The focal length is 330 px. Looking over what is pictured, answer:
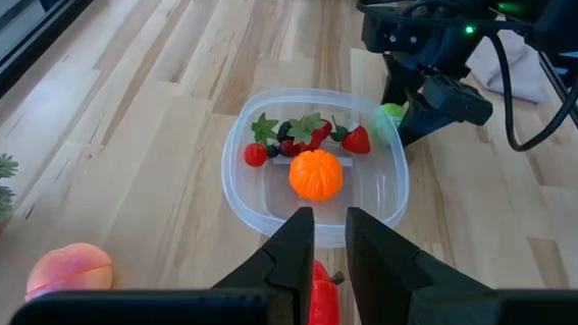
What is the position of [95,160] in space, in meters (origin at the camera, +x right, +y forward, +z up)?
(-0.200, 0.350, 0.002)

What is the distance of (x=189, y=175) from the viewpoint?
1.136 feet

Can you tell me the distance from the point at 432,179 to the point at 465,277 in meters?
0.327

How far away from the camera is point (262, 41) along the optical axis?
1.635ft

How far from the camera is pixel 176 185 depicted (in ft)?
1.108

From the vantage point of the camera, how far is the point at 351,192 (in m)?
0.345

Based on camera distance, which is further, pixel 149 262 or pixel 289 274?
pixel 149 262

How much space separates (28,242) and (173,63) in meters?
0.268

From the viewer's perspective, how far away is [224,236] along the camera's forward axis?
12.11 inches

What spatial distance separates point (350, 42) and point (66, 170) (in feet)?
1.355

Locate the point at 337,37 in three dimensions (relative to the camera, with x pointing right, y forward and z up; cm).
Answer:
(7.8, 52.1, 19.9)

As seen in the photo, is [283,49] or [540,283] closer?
[540,283]

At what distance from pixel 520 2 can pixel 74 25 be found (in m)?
0.550

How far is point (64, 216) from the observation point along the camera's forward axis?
311 millimetres

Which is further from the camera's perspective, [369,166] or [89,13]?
[89,13]

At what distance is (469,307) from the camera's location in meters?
0.041

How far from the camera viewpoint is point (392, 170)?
35.7 centimetres

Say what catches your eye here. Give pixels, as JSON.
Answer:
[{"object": "clear tupperware", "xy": [241, 201]}]
